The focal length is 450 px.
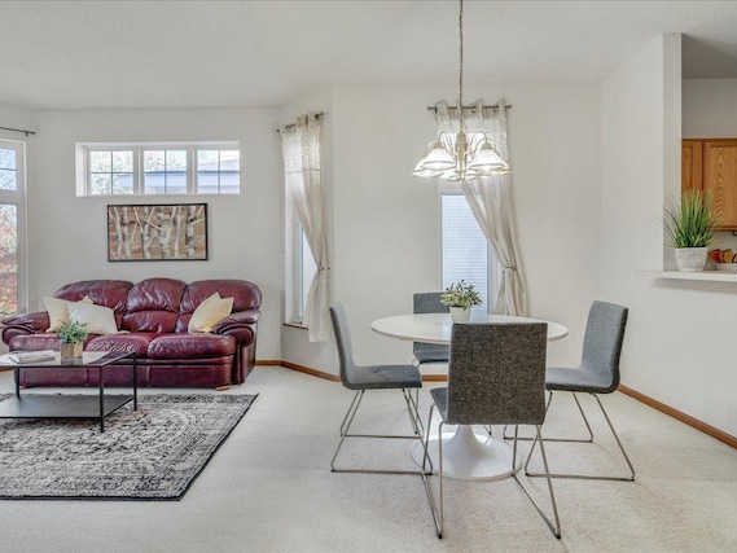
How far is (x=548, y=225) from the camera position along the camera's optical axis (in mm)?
4132

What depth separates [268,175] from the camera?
4757 mm

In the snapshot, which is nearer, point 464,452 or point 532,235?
point 464,452

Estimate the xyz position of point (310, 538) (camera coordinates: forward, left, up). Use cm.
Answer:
(177, 23, -104)

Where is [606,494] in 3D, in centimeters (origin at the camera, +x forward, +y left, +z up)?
(213, -111, -102)

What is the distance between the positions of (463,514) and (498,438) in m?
0.89

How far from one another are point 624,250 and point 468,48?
2079 millimetres

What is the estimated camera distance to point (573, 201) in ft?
13.6

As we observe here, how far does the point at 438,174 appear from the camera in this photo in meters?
2.60

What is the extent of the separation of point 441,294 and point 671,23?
8.04 ft

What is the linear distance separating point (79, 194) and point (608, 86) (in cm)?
539

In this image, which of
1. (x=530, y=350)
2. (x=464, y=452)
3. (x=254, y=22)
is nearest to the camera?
(x=530, y=350)

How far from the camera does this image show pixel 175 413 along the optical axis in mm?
3144

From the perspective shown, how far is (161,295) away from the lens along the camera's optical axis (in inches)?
175

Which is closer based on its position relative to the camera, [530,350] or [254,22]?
[530,350]

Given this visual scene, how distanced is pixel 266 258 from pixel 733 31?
4.29 meters

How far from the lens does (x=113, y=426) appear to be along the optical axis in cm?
287

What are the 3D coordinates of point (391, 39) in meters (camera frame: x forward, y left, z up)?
(3.27, -0.17, 1.73)

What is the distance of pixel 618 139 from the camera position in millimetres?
3868

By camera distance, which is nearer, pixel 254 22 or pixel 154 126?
pixel 254 22

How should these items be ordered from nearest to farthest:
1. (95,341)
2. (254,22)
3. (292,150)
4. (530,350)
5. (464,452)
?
(530,350) < (464,452) < (254,22) < (95,341) < (292,150)

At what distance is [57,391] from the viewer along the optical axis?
11.9ft

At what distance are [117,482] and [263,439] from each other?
83 cm
